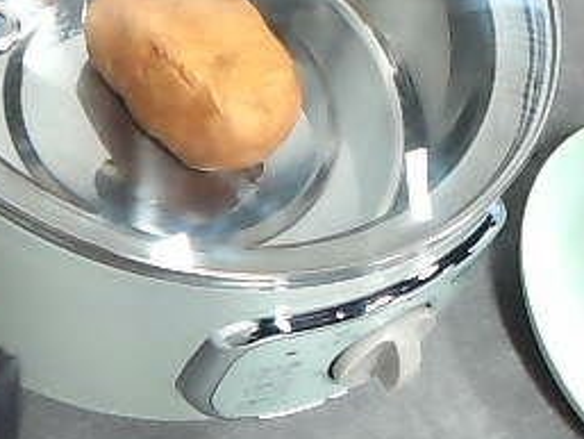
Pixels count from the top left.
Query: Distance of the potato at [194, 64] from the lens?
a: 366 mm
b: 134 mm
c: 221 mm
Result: a: 366 mm
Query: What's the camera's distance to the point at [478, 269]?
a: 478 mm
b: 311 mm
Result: a: 478 mm
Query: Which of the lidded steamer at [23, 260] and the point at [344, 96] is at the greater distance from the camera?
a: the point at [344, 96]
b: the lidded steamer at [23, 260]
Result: a: the point at [344, 96]
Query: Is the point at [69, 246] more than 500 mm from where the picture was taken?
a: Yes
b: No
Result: b: No
